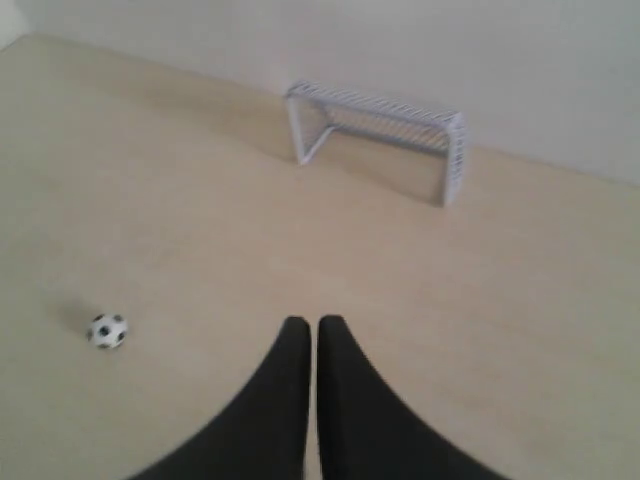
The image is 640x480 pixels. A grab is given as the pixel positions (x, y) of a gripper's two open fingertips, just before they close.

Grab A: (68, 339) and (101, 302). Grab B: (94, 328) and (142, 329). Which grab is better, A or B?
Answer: B

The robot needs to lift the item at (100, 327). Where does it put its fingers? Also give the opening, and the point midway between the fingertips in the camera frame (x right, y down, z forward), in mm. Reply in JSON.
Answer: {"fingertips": [[90, 369], [129, 305]], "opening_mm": 74, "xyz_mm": [-213, 119, 510]}

